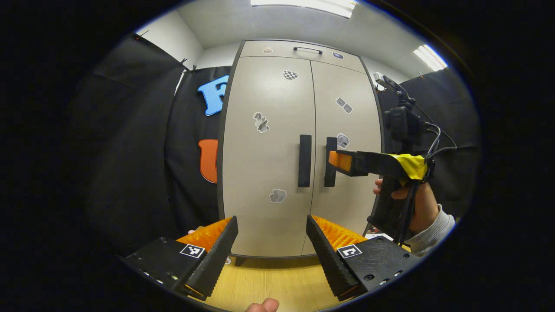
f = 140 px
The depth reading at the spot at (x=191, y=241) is 75 millimetres.
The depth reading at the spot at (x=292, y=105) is 347 millimetres.
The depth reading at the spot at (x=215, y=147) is 720 millimetres.
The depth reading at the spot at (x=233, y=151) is 333 millimetres.
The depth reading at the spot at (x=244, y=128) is 335 millimetres.
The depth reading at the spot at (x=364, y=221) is 370 millimetres.
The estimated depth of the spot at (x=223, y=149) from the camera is 329 millimetres.
